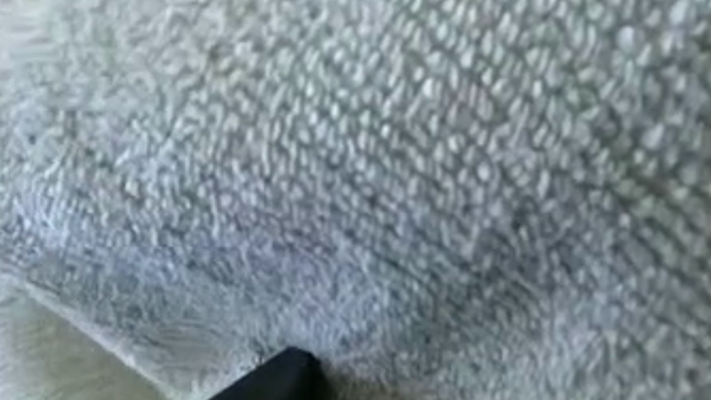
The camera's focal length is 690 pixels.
Input: Give me the depth of the spot at (573, 111). Answer in meters. A rough figure will do.
Output: Its depth is about 0.07 m.
Input: Give me the depth of the spot at (309, 96). Answer in meters. A rough figure will do.
Output: Its depth is about 0.08 m.
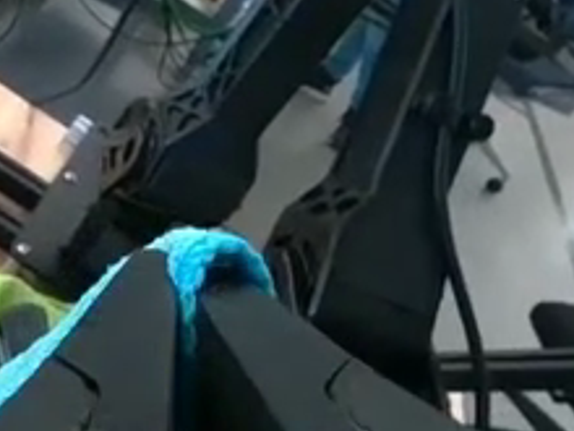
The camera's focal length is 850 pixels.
Input: Give me the depth of the spot at (56, 189). Answer in meters. A rough figure will do.
Output: Its depth is about 0.64 m.
Input: Give me the depth of the spot at (19, 348). Answer in meters. A rough figure will do.
Output: Its depth is about 0.51 m.
